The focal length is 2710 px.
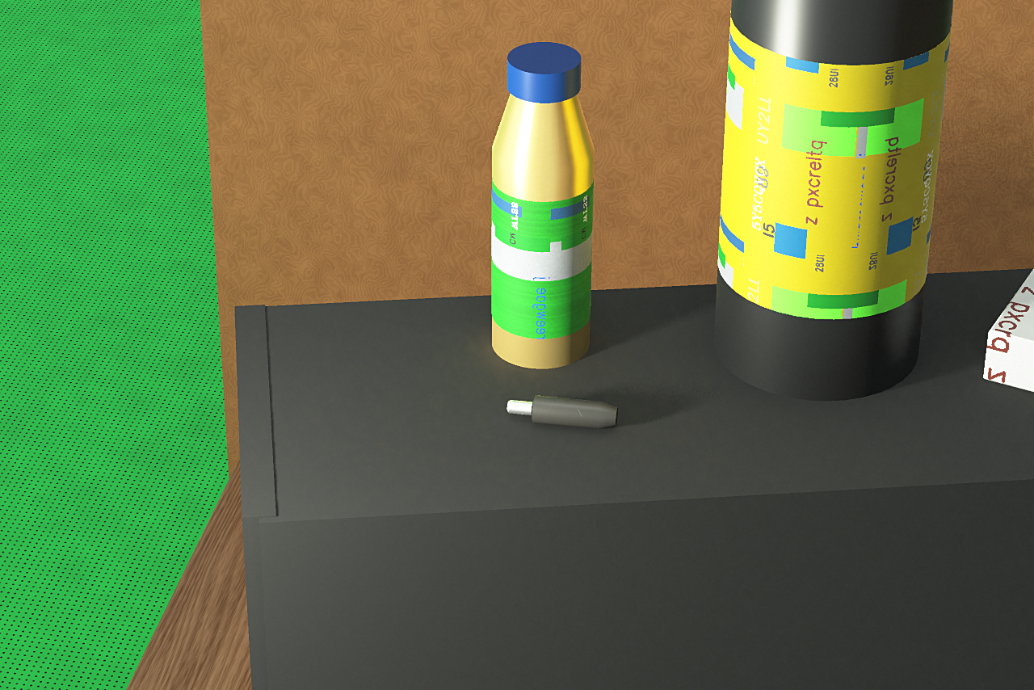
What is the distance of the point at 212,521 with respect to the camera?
206.7cm

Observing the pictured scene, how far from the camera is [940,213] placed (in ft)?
6.291

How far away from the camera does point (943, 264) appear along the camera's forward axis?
1.938m

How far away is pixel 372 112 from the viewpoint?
1.960 metres

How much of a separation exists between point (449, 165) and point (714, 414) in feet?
2.863

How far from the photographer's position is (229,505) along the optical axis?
6.840ft

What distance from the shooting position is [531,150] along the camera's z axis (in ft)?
3.612

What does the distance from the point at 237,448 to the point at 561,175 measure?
107.3 cm

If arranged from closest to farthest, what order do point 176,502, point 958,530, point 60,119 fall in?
point 958,530
point 176,502
point 60,119

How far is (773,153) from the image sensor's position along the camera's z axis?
1.082m

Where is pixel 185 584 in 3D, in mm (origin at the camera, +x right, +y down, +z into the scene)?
(-244, 176, 1999)

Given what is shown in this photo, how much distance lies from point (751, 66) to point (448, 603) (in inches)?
9.67

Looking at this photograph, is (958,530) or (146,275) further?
(146,275)

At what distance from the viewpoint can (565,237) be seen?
3.679 feet

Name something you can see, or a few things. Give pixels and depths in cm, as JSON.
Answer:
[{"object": "plug", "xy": [566, 411], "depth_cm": 110.9}]

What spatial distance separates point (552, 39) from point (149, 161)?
234.0 cm

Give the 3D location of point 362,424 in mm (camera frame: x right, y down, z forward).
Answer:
(-64, 33, 1115)
